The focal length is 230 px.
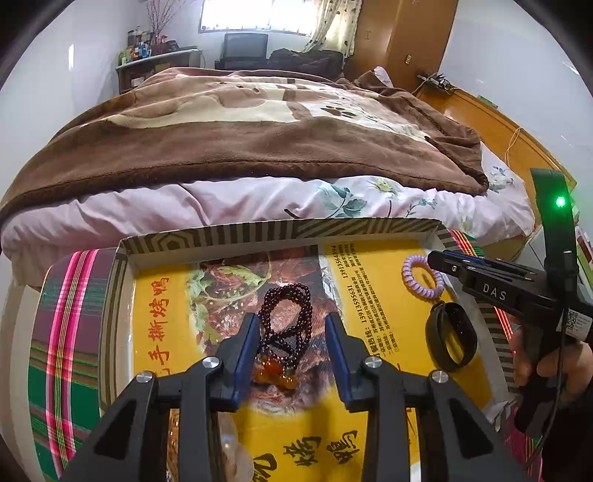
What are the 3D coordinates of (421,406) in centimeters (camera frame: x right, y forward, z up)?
(4.8, 6.2, -5.5)

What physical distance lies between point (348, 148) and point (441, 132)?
0.845 meters

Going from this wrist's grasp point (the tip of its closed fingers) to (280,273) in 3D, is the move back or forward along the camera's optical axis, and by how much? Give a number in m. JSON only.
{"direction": "forward", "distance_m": 0.056}

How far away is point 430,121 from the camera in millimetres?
926

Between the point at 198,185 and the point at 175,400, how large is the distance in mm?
318

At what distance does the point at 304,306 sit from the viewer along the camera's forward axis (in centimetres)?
16.9

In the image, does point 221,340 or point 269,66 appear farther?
point 269,66

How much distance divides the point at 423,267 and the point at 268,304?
0.552ft

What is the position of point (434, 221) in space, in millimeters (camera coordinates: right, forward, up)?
(162, 225, 44)

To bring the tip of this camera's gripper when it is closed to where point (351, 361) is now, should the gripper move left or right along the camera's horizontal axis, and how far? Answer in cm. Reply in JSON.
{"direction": "right", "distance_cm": 2.3}

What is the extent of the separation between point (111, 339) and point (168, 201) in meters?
0.241

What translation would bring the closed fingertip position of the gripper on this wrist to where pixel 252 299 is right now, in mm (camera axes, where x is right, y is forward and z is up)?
(-31, 38, 5)

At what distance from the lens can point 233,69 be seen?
1.483 m

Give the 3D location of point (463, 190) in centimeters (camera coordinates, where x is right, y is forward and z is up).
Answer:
(52.2, 53.3, 21.4)

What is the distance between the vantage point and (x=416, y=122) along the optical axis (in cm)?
95.3

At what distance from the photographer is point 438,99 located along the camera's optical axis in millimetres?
1186

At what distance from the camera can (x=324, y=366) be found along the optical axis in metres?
0.145

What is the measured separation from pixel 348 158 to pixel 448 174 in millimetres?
403

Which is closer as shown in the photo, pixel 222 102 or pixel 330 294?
pixel 330 294

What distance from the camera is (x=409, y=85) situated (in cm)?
127.7

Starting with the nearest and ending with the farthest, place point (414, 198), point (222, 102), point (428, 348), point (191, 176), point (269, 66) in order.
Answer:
1. point (428, 348)
2. point (191, 176)
3. point (414, 198)
4. point (222, 102)
5. point (269, 66)

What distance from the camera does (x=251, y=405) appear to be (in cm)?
12.2

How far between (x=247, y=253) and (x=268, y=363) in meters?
0.096

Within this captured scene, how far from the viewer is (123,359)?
4.59 inches

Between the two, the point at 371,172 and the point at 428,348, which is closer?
the point at 428,348

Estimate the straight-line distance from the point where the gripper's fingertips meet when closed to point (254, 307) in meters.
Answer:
0.045

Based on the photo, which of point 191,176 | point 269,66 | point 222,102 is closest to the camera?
point 191,176
